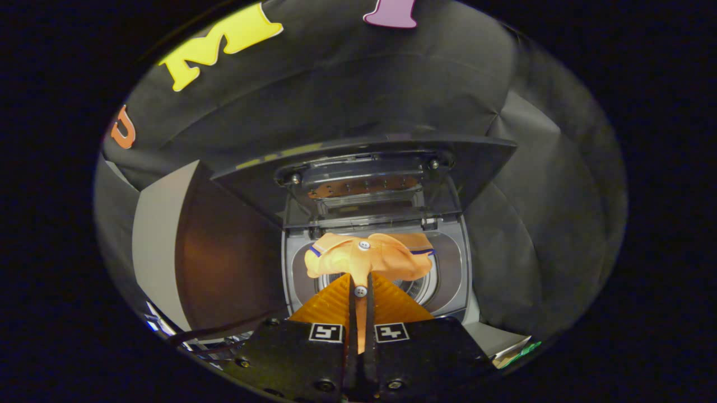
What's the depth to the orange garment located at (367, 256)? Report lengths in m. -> 0.145 m
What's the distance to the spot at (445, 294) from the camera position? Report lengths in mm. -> 298 mm
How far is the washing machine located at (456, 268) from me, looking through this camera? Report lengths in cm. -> 31.2 cm
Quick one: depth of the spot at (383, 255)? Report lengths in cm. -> 14.6 cm
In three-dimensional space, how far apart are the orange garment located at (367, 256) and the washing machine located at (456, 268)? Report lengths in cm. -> 27.2 cm
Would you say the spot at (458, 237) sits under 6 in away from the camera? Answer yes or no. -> no
